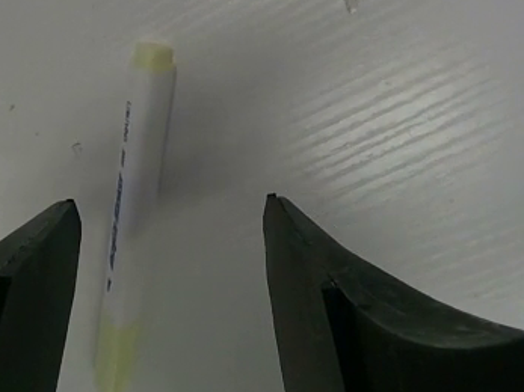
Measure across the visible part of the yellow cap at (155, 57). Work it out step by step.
True size ~ 1.2 cm
Endpoints: (133, 57), (172, 57)
Apparent size = 172 - 133 = 39 px
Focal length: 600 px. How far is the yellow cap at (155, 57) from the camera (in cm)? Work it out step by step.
Depth = focal length * true size / apparent size = 600 * 1.2 / 39 = 18.5 cm
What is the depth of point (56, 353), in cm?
12.4
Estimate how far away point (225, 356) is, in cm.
21.2
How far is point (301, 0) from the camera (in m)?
0.173
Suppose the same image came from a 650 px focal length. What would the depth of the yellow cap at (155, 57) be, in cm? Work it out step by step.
Depth = focal length * true size / apparent size = 650 * 1.2 / 39 = 20.0 cm
